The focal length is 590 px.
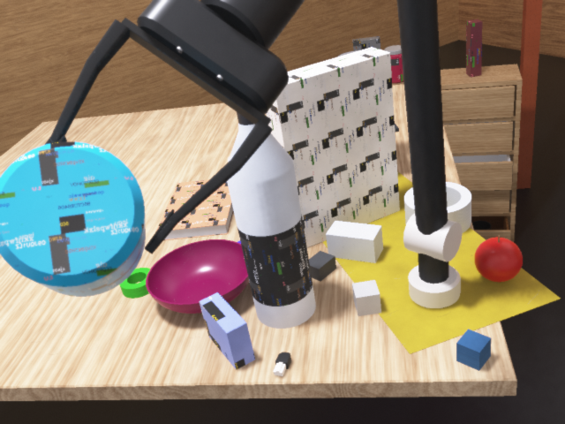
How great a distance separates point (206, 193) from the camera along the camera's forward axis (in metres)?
0.41

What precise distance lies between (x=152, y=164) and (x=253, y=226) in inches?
28.53

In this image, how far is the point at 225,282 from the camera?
0.94m

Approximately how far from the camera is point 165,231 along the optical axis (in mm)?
394

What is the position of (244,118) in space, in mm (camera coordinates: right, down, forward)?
(-46, -111, 703)

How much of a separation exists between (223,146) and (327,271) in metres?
0.62

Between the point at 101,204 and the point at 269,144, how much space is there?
1.303 feet

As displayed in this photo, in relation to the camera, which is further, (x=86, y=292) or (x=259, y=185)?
(x=259, y=185)

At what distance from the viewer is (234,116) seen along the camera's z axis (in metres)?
1.61

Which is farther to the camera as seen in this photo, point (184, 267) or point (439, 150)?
point (184, 267)

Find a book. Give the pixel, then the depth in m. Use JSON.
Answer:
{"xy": [205, 215], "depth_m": 1.100}

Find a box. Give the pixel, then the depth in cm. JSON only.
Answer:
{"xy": [340, 140], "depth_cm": 93.4}

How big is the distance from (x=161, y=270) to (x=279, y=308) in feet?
0.77

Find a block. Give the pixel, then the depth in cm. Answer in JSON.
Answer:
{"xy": [473, 349], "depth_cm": 69.8}

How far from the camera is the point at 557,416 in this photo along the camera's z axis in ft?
5.30

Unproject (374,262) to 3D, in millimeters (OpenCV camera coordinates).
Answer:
(145, 80, 925)

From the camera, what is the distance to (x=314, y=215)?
97.1 cm

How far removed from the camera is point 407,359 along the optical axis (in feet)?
2.43

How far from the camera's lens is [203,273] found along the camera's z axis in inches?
37.93

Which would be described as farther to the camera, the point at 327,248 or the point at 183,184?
the point at 183,184
